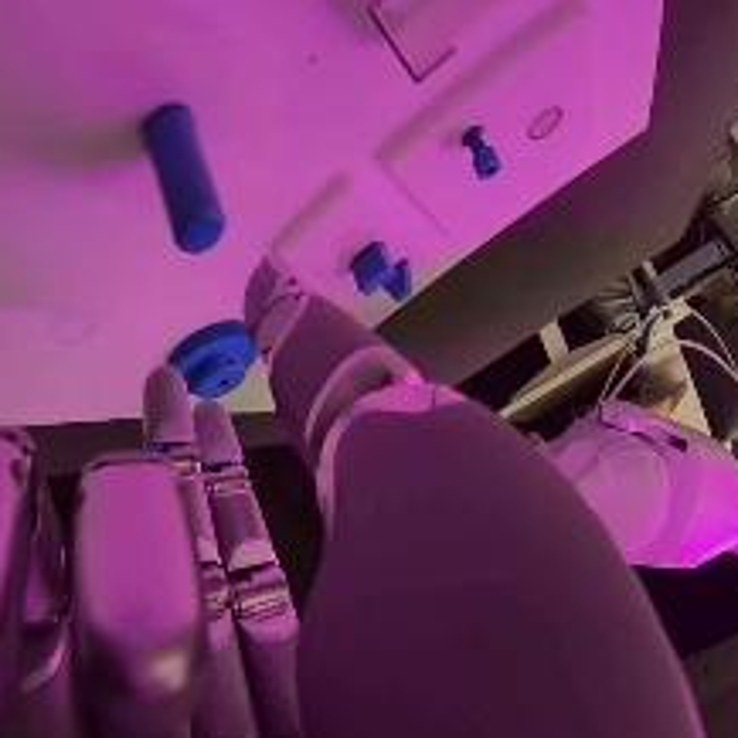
Of the point at (664, 86) and the point at (382, 154), the more remote from the camera is the point at (664, 86).
The camera's distance to the point at (688, 525) comes out to 32.5 cm.
The camera sees the point at (290, 130) at a depth of 18.1 cm.
From the lens, the point at (45, 263) is about 16.0 cm away.
Between the point at (450, 290) and the point at (222, 270), the one that lies farther from the camera is the point at (450, 290).
The distance of the point at (450, 290) from the point at (664, 86) is about 22.7 cm.
The distance of the point at (688, 525) from the point at (290, 130) is about 37.8 cm.
The distance of the point at (222, 270) from the point at (45, 263) is about 9.1 cm.
